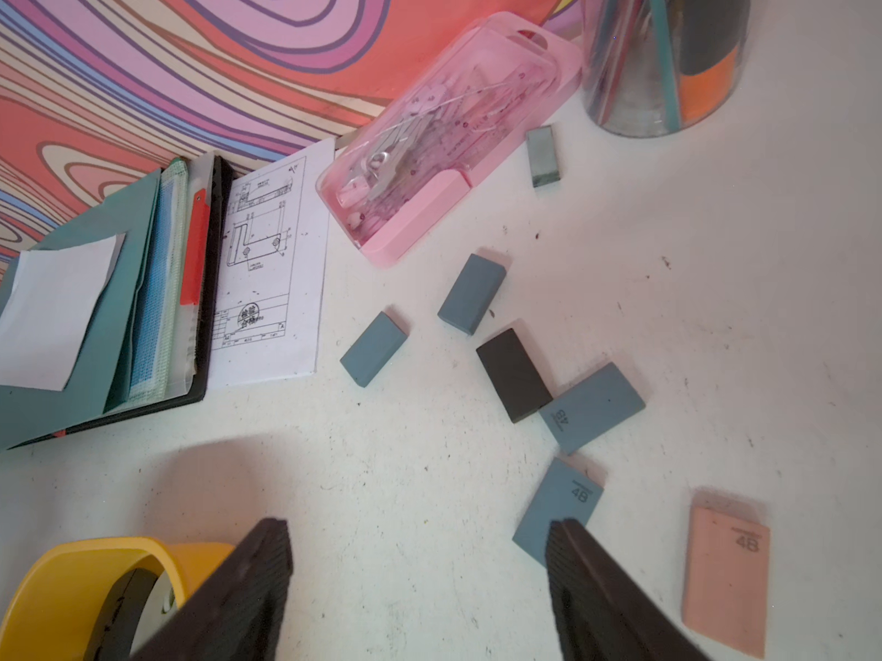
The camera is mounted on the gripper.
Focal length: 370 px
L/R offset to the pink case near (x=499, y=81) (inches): right 2
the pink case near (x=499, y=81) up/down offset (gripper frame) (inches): up 5
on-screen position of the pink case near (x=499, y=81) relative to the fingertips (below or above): above
